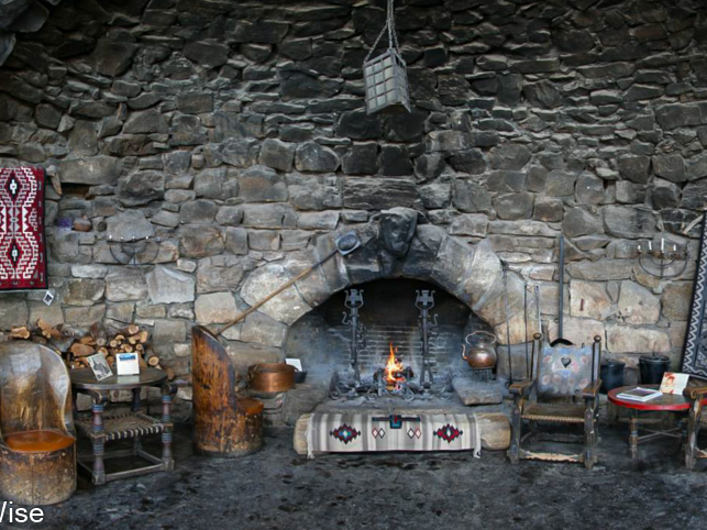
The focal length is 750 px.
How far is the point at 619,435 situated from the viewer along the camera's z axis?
490cm

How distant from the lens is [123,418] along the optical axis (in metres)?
4.46

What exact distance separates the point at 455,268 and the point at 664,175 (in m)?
1.62

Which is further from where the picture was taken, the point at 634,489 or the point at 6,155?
the point at 6,155

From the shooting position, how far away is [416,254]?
534cm

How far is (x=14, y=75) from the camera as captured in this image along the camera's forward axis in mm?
5047

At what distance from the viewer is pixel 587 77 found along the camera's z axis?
5.25 m

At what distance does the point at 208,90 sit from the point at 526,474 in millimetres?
3404

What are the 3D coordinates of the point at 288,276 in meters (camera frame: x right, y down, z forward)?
(-0.47, 0.08, 5.46)

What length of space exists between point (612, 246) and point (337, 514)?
9.45 feet

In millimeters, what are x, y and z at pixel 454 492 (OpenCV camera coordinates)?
(542, 1215, 3965)

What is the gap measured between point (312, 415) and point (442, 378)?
1.42 metres

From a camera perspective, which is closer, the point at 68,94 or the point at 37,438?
the point at 37,438

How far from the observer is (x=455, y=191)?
17.8ft

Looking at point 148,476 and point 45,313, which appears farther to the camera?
point 45,313

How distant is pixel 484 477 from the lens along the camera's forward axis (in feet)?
13.7

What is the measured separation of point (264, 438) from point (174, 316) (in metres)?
1.18

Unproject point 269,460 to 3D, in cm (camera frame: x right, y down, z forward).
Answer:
(-50, 118, 456)

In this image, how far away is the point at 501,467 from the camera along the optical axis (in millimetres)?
4342

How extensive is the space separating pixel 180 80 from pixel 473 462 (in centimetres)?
333

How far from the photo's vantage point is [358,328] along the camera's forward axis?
6030 mm
